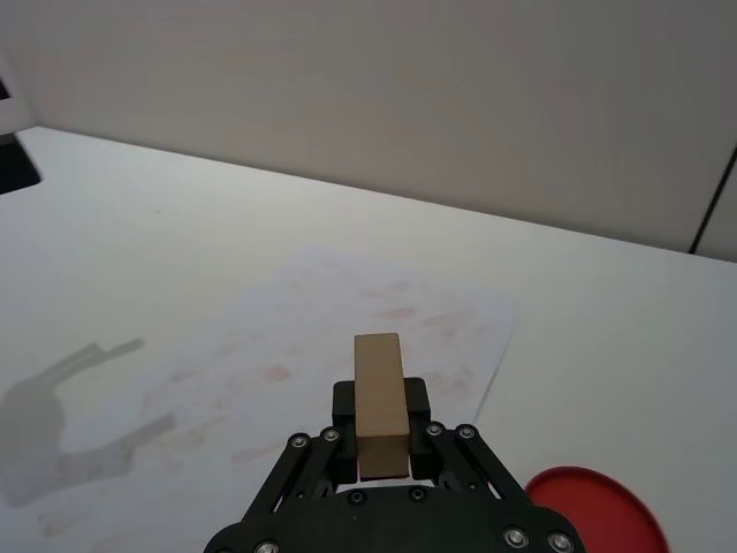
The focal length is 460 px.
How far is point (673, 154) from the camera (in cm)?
37.2
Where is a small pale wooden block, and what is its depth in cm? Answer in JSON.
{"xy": [382, 423], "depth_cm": 15.2}
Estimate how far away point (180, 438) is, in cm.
26.4
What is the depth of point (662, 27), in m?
0.331
